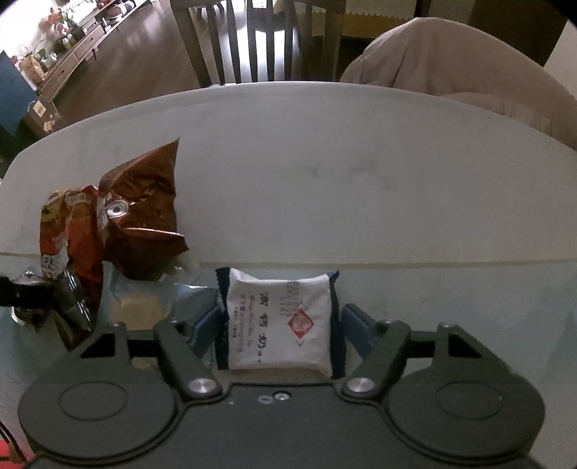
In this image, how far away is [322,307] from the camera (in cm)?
13.7

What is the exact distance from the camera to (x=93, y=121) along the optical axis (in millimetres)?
250

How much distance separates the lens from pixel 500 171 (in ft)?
0.63

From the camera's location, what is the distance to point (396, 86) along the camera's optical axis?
395 millimetres

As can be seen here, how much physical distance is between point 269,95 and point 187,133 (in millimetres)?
86

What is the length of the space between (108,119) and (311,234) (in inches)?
10.89

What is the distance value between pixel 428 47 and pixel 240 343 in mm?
487

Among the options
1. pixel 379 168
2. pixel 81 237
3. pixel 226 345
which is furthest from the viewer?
pixel 379 168

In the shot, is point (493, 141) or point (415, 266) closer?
point (415, 266)

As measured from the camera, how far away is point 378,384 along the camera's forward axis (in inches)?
2.24

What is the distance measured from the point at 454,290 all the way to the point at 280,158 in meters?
0.17

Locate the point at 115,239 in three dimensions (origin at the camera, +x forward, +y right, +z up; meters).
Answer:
(0.143, -0.104, 0.004)

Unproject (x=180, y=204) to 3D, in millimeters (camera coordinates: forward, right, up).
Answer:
(198, -81, 32)

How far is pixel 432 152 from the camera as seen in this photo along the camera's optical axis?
20.1 centimetres

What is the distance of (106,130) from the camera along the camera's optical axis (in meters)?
0.24

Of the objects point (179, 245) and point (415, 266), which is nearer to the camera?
point (179, 245)

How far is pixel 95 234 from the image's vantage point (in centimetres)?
16.3

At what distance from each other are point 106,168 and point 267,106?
0.558 ft

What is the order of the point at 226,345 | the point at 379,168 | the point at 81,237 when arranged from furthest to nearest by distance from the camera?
the point at 379,168 > the point at 81,237 > the point at 226,345

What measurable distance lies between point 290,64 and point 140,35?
1.89 m

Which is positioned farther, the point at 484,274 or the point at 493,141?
the point at 493,141

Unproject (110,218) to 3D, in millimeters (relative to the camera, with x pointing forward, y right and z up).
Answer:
(139, -105, 16)

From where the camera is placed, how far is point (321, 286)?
0.460 ft
